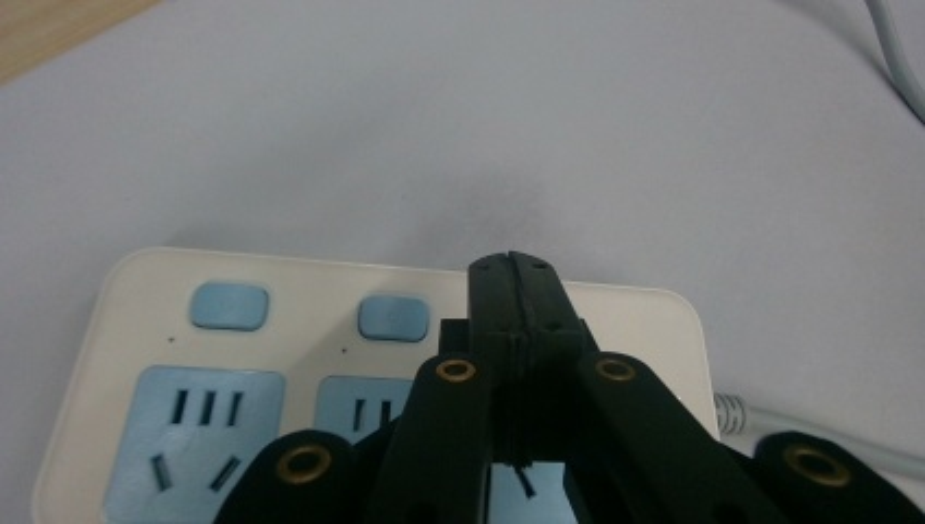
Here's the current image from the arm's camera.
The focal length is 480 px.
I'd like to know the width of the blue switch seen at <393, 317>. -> 1.2 centimeters
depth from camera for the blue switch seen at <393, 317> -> 12.6 centimeters
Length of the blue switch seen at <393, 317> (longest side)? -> 1.8 centimeters
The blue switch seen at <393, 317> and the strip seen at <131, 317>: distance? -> 6.5 centimeters
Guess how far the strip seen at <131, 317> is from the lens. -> 11.7 centimeters
